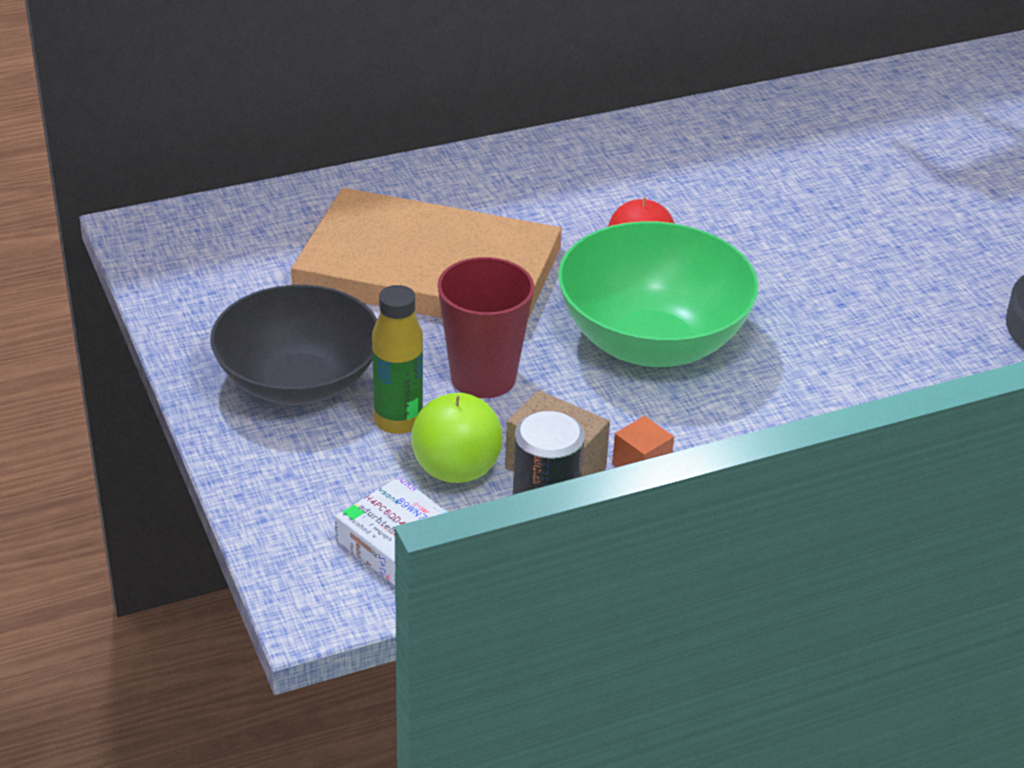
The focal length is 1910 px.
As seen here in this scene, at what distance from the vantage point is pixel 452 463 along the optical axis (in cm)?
156.5

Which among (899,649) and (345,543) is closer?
(899,649)

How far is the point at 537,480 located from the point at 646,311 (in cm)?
38.0

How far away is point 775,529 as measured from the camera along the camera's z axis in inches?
40.89

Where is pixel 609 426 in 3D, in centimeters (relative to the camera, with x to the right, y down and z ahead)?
(8.1, 3.5, 159.7)

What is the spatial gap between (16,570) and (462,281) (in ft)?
3.201

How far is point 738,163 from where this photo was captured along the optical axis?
2002mm

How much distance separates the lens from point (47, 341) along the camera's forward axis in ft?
9.052

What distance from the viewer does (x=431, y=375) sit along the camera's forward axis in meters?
1.716

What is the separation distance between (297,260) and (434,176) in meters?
0.226

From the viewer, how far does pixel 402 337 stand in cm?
159.0

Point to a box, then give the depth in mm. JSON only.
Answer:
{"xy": [414, 247], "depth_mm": 1824}

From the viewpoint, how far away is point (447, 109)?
6.818 ft

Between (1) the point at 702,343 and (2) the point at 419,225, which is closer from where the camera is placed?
(1) the point at 702,343

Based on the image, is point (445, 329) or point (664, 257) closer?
point (445, 329)

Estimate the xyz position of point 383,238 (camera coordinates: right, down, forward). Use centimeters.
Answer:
(-12.3, -13.9, 183.4)

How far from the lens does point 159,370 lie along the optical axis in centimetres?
171.0

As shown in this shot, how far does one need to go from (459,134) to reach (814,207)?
0.410 m
